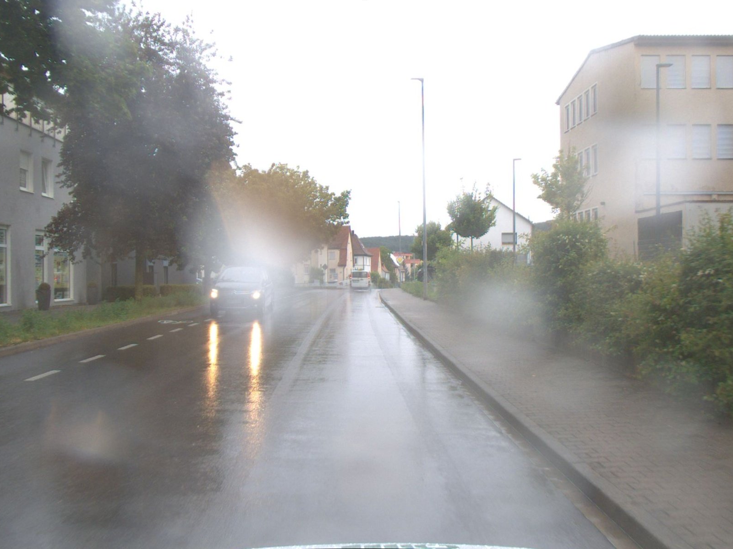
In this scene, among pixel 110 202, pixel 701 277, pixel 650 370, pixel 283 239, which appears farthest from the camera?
pixel 283 239

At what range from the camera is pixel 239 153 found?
26.8 meters

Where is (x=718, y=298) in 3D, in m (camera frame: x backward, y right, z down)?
(-7.28, 3.45, 0.23)

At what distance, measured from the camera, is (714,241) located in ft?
24.8

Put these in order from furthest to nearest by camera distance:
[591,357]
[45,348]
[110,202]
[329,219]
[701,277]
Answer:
[329,219] > [110,202] > [45,348] > [591,357] > [701,277]

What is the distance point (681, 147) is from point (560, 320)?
2751 centimetres

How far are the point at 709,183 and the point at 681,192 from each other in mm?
1379

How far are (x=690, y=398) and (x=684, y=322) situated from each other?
772mm

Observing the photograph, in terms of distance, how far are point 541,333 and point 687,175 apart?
2576 centimetres

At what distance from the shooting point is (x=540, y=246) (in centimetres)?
1325

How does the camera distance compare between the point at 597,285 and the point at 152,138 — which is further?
the point at 152,138

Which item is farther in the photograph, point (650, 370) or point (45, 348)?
point (45, 348)

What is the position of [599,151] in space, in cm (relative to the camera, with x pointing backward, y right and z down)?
(-4123, 1297, -652)

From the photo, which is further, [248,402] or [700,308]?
[248,402]

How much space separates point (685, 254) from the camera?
25.9ft

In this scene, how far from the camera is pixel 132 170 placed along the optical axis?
76.2 ft

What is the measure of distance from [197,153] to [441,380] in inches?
630

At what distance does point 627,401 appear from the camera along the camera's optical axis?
8025 mm

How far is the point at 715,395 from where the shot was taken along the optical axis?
6.73 metres

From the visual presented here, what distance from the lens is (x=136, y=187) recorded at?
24.1 metres

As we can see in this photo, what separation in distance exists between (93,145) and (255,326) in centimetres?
772

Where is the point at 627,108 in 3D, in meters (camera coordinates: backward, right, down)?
(-37.13, 13.11, -7.97)

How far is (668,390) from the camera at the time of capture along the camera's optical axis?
27.6 feet
